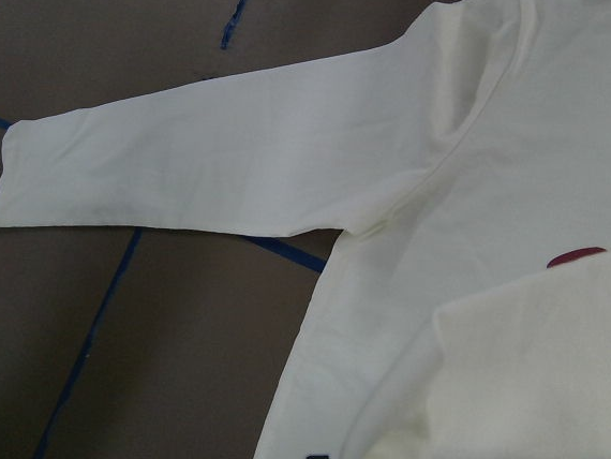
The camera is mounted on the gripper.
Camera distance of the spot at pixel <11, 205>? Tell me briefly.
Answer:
0.519 metres.
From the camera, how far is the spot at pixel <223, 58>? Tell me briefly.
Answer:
About 0.444 metres.
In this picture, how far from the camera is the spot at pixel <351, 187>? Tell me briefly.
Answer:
It's roughly 0.367 metres from the lens.
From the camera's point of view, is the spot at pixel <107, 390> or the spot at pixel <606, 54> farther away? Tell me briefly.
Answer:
the spot at pixel <107, 390>
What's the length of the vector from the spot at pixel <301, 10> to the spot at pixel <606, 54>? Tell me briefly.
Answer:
Somewhere around 0.234 metres.
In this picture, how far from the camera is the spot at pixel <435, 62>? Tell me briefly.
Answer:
Estimated at 0.360 metres.
